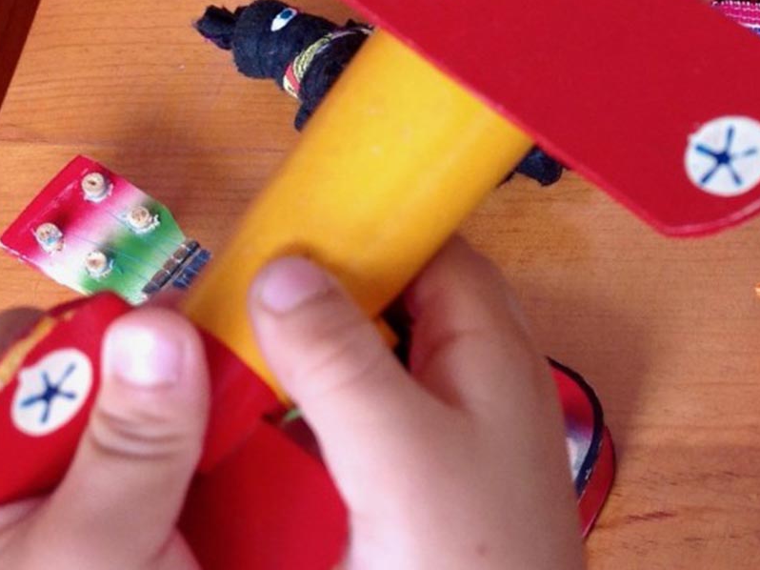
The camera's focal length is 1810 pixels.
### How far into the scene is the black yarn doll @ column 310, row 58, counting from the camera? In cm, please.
about 63 centimeters

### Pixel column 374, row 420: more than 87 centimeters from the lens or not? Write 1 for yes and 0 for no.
0

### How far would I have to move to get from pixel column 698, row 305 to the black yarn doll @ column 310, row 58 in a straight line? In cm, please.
about 16 centimeters

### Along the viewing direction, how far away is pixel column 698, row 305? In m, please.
about 0.62 meters

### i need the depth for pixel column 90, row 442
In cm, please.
about 44 centimeters

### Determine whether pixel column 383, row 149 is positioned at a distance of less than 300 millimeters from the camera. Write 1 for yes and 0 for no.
0

